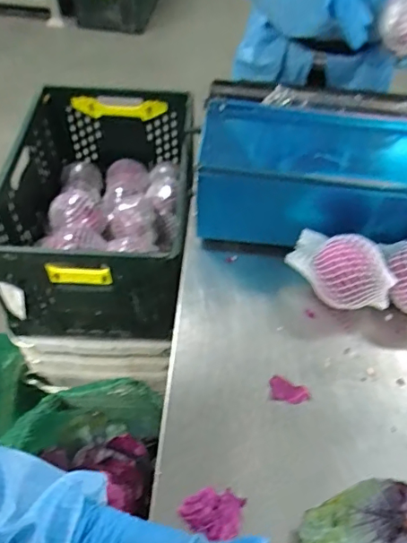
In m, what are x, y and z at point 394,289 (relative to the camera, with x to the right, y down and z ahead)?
(0.312, 0.030, 0.804)

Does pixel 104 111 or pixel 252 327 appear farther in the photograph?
pixel 104 111

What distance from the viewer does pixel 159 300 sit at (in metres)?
1.03

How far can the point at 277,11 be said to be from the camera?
114.1 cm

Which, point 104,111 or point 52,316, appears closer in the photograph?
point 52,316

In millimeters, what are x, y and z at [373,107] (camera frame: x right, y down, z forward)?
(330, -316, 980)

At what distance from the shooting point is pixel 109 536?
0.36 meters

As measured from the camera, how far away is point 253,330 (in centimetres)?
82.4

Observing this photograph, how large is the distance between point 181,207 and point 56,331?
0.42 metres

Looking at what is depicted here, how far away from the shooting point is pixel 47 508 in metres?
0.36

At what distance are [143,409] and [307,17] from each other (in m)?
0.89

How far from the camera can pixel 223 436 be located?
697 millimetres

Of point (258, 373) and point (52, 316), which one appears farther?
point (52, 316)

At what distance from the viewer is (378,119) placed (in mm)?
932

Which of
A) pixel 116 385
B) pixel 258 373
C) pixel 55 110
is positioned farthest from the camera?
pixel 55 110

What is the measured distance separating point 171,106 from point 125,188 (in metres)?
0.25

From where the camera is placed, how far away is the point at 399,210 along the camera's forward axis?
876mm

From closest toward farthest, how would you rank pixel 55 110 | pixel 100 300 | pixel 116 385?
pixel 116 385, pixel 100 300, pixel 55 110

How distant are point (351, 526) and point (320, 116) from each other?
687mm

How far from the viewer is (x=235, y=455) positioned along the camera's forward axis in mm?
677

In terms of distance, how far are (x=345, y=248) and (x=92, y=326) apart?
0.62 m

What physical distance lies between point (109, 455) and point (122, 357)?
1.197 feet

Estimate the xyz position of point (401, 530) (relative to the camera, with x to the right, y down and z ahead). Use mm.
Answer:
(250, 328, 597)
